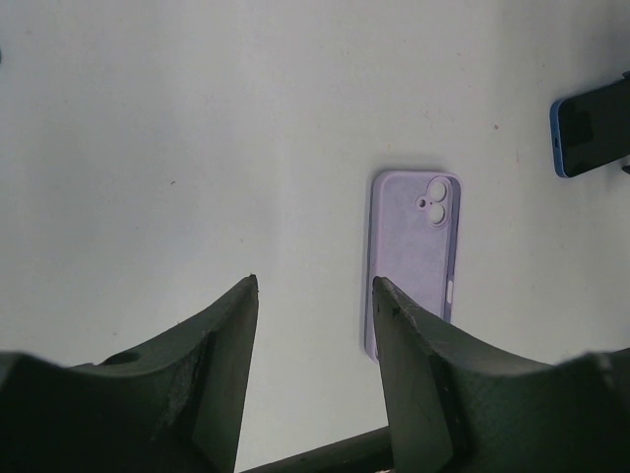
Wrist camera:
Which of point (346,240) and point (612,359) is at the greater distance from the camera?

That's point (346,240).

Which one is more distant from the lens: point (344,339) or point (120,140)?

Looks like point (344,339).

In three-dimensional space, how far apart are the case at (413,251) and point (346,240)? Report lengths in inches.

They're about 2.4 inches apart.

Say how much deeper point (301,58) sits than point (10,232). Report lengths in inches.

Point (301,58) is farther by 1.6 inches.

Let me know the depth of the case at (413,251). Report lengths in inches.

Roughly 11.9 inches from the viewpoint.

What's the 3D distance point (301,58) to point (120,140)? Report lengths in inches.

Around 4.8 inches.

